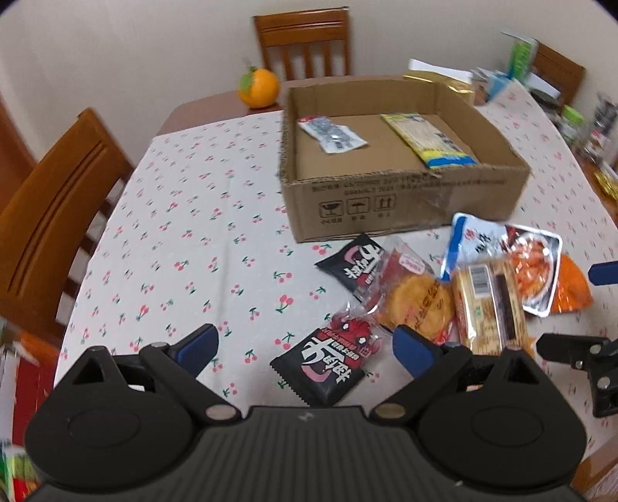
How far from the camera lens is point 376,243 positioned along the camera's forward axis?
26.1 centimetres

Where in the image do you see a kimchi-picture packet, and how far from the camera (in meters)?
[532,266], 0.199 meters

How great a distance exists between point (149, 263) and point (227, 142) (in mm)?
238

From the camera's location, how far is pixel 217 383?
21.3cm

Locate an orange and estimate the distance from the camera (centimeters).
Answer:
(257,88), 45.2 centimeters

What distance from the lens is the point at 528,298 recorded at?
190 millimetres

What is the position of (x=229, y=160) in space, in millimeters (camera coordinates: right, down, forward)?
(-111, -144, 393)

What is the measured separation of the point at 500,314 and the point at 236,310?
0.733ft

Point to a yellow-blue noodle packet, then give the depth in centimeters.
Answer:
(432, 140), 32.7 centimeters

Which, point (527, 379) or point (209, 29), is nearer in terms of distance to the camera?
point (527, 379)

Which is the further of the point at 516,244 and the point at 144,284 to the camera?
the point at 144,284

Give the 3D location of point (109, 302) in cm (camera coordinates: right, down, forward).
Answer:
(-22.3, 4.9, 27.0)

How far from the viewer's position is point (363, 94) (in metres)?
0.39

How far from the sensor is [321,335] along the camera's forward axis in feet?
0.70

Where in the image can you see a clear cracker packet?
(417,297)

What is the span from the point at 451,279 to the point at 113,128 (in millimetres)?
1695

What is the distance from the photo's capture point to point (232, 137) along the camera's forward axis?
43.5 centimetres

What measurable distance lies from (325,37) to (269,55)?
0.820ft

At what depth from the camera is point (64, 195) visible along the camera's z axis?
13.52 inches

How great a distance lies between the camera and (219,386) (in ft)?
0.69

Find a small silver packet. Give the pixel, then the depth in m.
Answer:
[331, 133], 0.353 m

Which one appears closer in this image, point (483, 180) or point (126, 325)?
point (483, 180)

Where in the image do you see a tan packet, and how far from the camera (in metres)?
(486, 309), 0.186 metres
